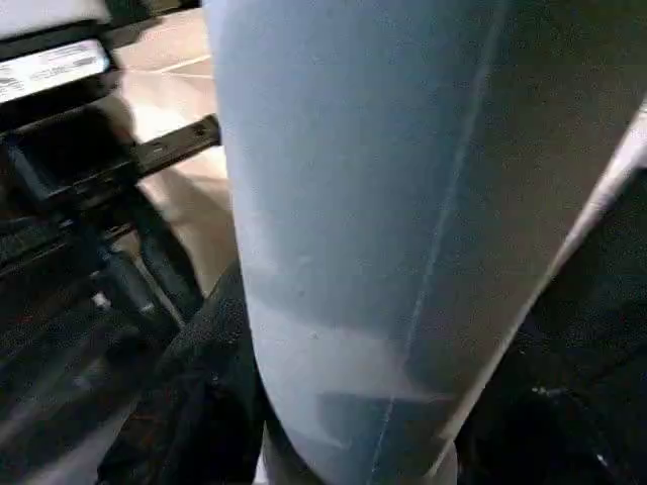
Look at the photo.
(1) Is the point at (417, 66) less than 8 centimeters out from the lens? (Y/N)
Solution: Y
